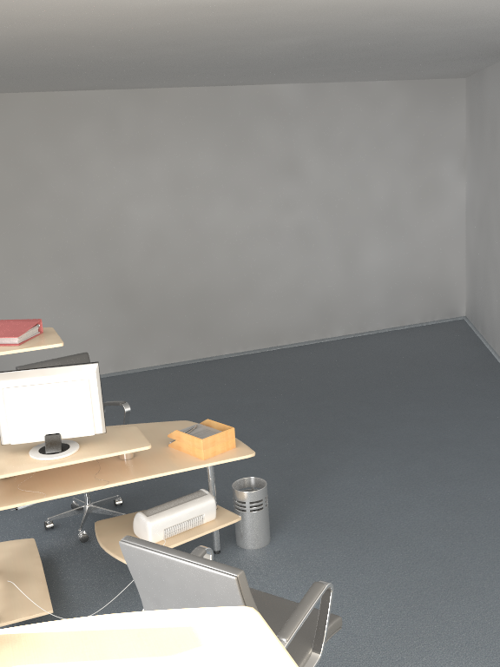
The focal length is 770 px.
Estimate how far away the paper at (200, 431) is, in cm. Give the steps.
Opposite edges: (180, 431), (220, 431)
Actual span ≈ 22.1 cm
Span in pixels = 220 - 180 = 40 px
Distance = focal length × actual span / span in pixels = 770 × 22.1 / 40 = 425.4 cm
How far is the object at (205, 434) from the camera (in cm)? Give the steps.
Opposite edges: (168, 434), (234, 433)
Actual span ≈ 35.9 cm
Span in pixels = √((234 - 168)² + (434 - 433)²) = 66 px
Distance = focal length × actual span / span in pixels = 770 × 35.9 / 66 = 418.8 cm
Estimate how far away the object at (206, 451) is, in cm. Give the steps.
Opposite edges: (169, 446), (235, 444)
Actual span ≈ 36.3 cm
Span in pixels = √((235 - 169)² + (446 - 444)²) = 66 px
Distance = focal length × actual span / span in pixels = 770 × 36.3 / 66 = 423.5 cm
